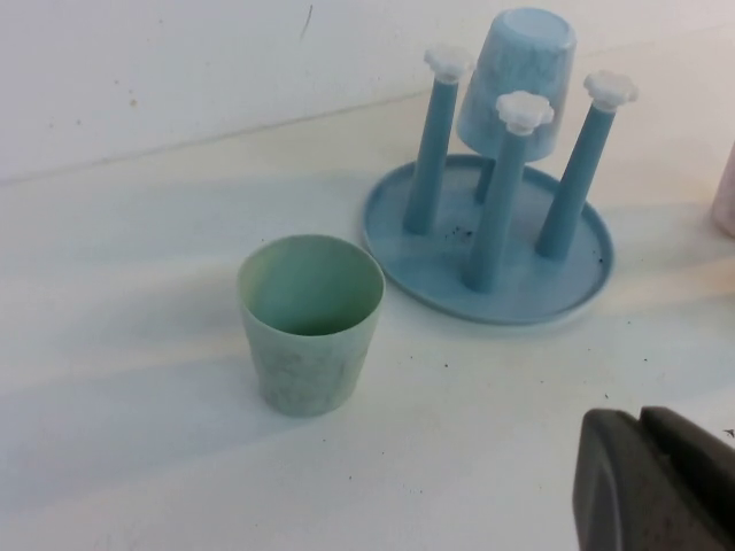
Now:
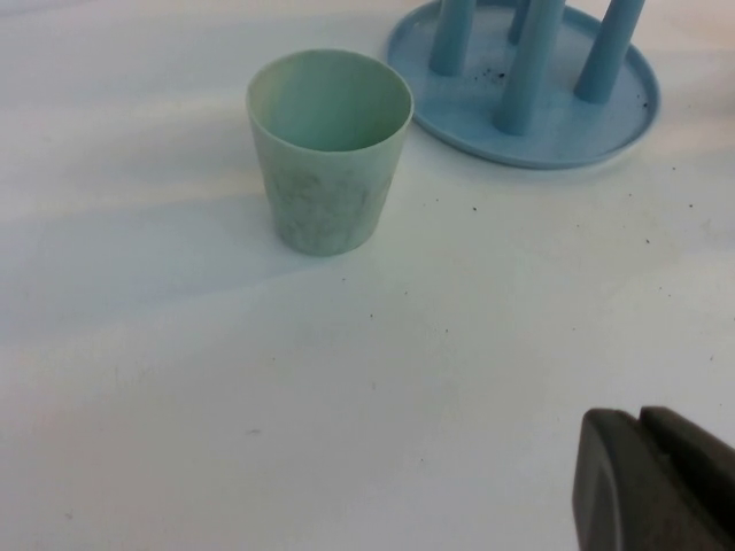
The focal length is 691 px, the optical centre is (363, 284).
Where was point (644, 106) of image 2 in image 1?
[600, 261]
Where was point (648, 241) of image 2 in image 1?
[607, 396]
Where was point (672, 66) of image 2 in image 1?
[625, 220]
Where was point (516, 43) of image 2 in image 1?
[482, 202]
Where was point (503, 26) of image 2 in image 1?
[471, 186]
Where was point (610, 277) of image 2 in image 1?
[573, 433]
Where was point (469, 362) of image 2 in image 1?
[442, 525]
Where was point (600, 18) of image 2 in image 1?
[558, 178]
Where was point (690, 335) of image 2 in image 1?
hidden
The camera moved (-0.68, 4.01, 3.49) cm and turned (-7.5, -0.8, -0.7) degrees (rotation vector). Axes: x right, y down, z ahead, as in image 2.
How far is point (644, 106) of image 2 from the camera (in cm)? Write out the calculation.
Match in image 1: (600, 261)
Lens distortion: small
Without the rotation = (600, 261) rotated by (7.5, 0.8, 0.7) degrees = (615, 172)
Parallax in y = 172 - 106 = 66 px
Pixels from centre = 172 - 284 = -112 px
Depth = (focal length × move down - pixels from centre × move ahead) / parallax = (691 × 4.01 - (-112) × 3.49) / 66 = (2770.91 - (-390.88)) / 66 = 3161.79 / 66 = 47.9 cm
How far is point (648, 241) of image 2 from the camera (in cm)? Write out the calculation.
Match in image 1: (607, 396)
Lens distortion: small
Without the rotation = (607, 396) rotated by (7.5, 0.8, 0.7) degrees = (614, 308)
Parallax in y = 308 - 241 = 67 px
Pixels from centre = 308 - 284 = 24 px
Depth = (focal length × move down - pixels from centre × move ahead) / parallax = (691 × 4.01 - 24 × 3.49) / 67 = (2770.91 - 83.76) / 67 = 2687.15 / 67 = 40.1 cm
